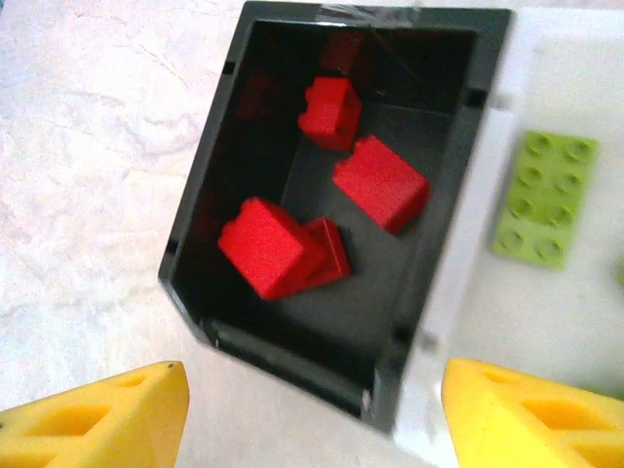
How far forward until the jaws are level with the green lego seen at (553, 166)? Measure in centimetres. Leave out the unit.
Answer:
11.0
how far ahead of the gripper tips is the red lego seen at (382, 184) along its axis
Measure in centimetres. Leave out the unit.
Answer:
11.5
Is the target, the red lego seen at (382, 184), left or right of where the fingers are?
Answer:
right
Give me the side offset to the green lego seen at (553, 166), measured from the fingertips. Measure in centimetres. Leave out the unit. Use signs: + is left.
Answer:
-11.6
